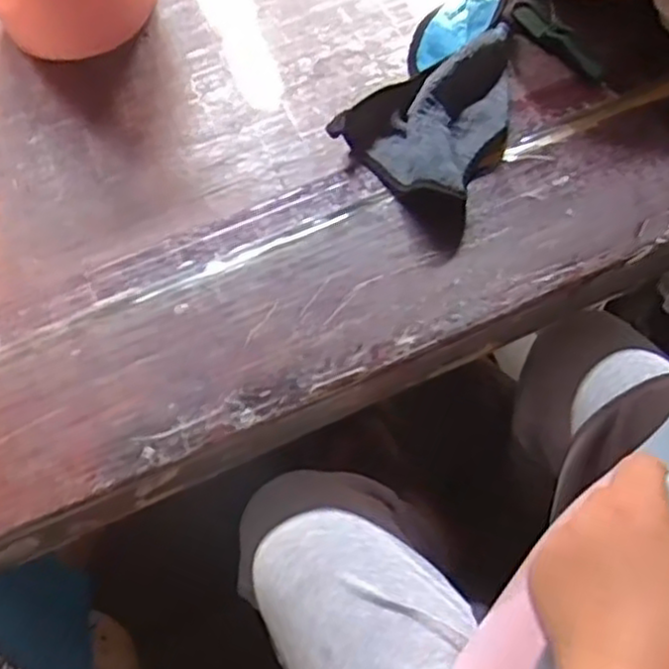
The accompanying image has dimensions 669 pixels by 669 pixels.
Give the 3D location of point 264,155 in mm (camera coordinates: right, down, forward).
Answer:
(-56, -145, 604)

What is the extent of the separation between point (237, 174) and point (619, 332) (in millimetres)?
328

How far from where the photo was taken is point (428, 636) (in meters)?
0.50

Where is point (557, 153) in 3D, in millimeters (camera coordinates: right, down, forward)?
(176, -144, 579)

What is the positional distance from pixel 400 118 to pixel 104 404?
0.31 m

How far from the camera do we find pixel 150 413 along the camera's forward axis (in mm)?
519

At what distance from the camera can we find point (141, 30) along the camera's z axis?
0.69 meters

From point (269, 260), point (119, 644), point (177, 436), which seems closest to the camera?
point (177, 436)

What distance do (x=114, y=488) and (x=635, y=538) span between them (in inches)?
13.06

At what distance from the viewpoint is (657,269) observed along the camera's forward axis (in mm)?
563

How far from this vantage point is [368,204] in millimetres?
572

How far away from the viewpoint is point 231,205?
588 mm

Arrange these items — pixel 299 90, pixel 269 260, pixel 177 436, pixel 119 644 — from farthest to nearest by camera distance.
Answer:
pixel 119 644 → pixel 299 90 → pixel 269 260 → pixel 177 436

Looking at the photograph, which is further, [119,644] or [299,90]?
[119,644]

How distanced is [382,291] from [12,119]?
359mm

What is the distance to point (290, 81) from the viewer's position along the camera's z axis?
0.64 meters

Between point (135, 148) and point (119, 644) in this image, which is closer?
point (135, 148)

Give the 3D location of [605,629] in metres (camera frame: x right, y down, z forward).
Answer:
(0.110, 0.120, 0.299)

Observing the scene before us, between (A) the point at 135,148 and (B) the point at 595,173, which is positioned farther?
(A) the point at 135,148

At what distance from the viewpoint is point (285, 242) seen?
1.855ft

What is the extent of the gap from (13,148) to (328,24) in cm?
28.9

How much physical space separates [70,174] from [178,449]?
25.4 centimetres

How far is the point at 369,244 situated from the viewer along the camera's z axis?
552 mm
